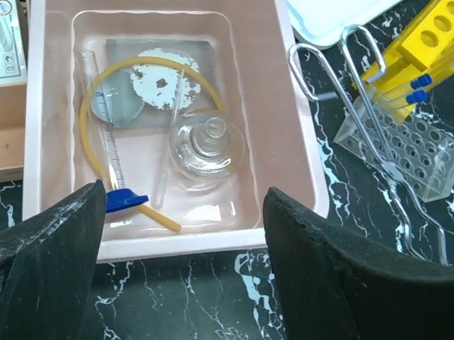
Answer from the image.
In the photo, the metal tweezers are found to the right of the gripper.
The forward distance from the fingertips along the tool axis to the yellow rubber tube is 25.6cm.
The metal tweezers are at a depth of 44.3cm.
